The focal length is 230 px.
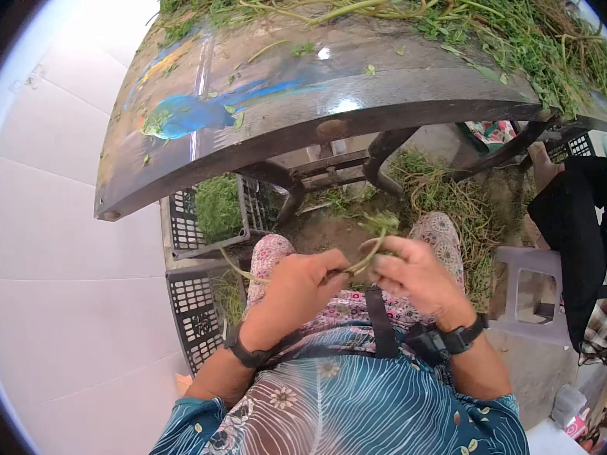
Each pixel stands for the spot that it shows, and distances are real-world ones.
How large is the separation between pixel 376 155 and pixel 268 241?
1.045 ft

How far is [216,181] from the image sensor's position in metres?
0.911

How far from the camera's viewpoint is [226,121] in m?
0.207

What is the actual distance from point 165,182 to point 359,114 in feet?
0.739

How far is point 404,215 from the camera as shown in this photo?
865mm

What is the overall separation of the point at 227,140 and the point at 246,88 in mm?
66

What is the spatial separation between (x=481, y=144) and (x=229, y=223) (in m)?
1.259

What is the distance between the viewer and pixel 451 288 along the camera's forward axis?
206 millimetres

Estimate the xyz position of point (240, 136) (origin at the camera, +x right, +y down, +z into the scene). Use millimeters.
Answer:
(-59, -84, 200)

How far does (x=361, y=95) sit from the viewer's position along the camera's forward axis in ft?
0.592

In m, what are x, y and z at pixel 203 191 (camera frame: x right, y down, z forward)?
(-0.433, -0.156, 0.933)

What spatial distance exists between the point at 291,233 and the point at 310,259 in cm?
71.8

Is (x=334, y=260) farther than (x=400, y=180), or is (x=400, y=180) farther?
(x=400, y=180)

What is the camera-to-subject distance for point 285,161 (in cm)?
101.2

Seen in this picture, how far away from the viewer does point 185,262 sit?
1.106 metres

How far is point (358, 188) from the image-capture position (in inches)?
36.49

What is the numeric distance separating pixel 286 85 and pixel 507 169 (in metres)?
1.112

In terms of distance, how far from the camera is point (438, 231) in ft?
1.340

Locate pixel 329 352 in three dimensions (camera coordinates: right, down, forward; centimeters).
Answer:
(3.2, 16.1, 26.9)
